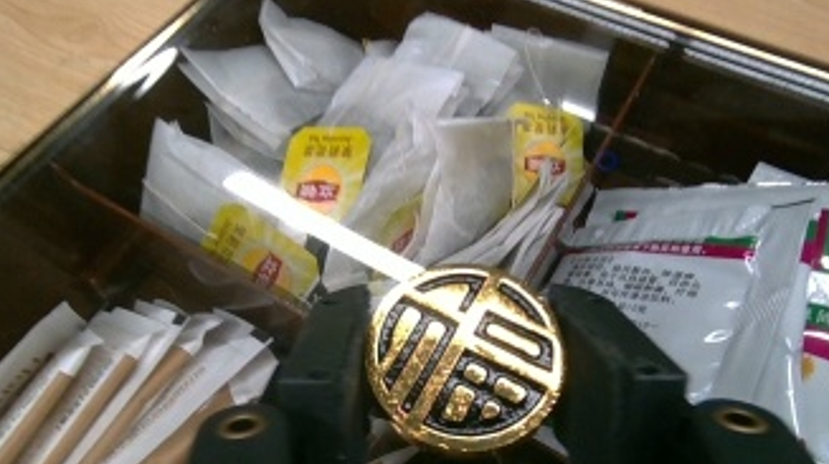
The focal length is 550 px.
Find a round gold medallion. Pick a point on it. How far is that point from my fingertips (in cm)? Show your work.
Where the fingertips would meet: at (456, 321), depth ≈ 11.2 cm
Round gold medallion: at (462, 358), depth ≈ 8.6 cm
Forward = object depth - fingertip depth = 8.6 - 11.2 = -2.6 cm
Right of the fingertips ≈ -0.1 cm
Down from the fingertips ≈ 0.4 cm
Straight-line distance = √(forward² + right² + down²) = √((-2.6)² + (-0.1)² + 0.4²) = 2.6 cm
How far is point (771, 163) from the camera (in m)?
0.170
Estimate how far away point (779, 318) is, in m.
0.125
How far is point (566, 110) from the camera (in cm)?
17.7
